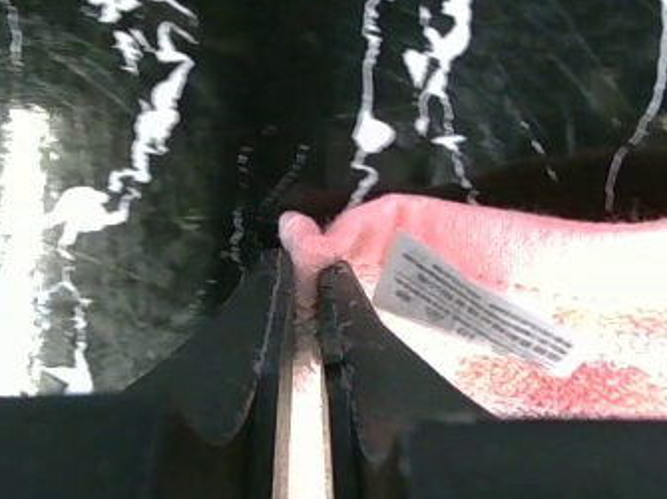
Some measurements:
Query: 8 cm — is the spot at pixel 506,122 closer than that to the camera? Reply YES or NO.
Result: NO
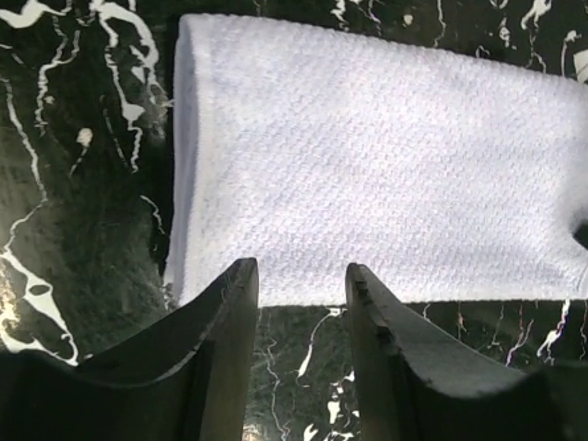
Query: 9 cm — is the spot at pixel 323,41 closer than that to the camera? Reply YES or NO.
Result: NO
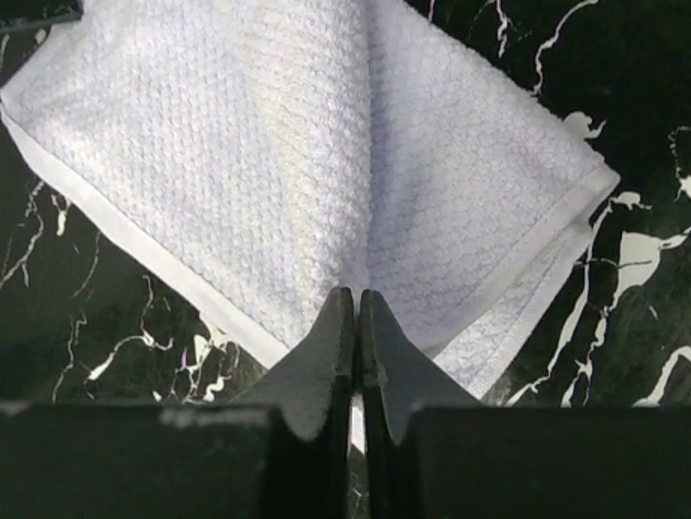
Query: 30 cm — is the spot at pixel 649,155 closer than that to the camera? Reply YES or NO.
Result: YES
